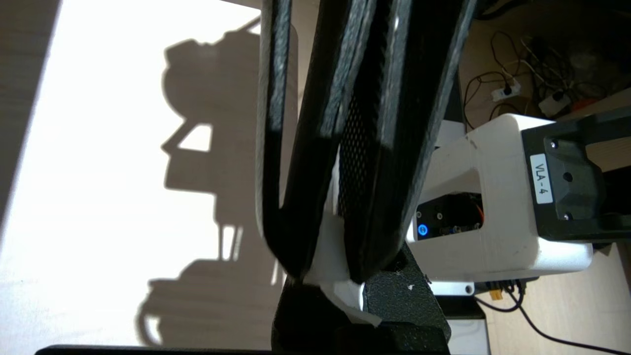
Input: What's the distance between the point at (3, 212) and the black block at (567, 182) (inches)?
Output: About 16.4 in
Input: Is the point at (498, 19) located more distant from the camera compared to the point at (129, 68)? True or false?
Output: True
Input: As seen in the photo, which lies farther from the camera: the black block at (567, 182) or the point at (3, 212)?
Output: The black block at (567, 182)
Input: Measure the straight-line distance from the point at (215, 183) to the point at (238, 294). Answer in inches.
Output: About 3.7 in
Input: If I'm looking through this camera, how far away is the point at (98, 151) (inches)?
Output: About 9.8 in
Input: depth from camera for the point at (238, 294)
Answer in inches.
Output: About 10.1 in
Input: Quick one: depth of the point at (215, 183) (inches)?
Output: About 10.8 in
